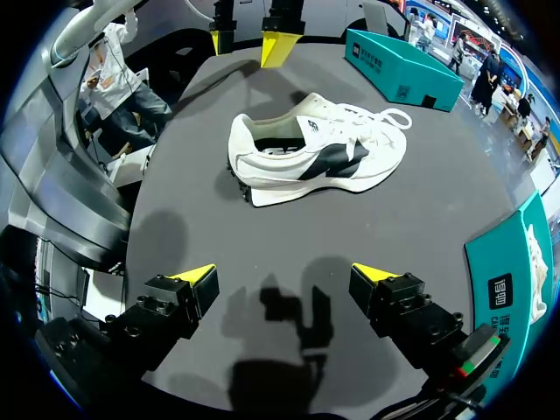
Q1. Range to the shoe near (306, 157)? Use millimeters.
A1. 204 millimeters.

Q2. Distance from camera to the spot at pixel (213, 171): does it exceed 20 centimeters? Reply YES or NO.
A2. YES

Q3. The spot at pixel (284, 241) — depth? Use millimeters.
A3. Roughly 246 millimeters from the viewpoint.

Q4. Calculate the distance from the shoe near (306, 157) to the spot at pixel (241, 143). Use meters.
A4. Somewhere around 0.074 meters.

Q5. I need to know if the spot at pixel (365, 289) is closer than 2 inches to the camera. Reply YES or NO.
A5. NO

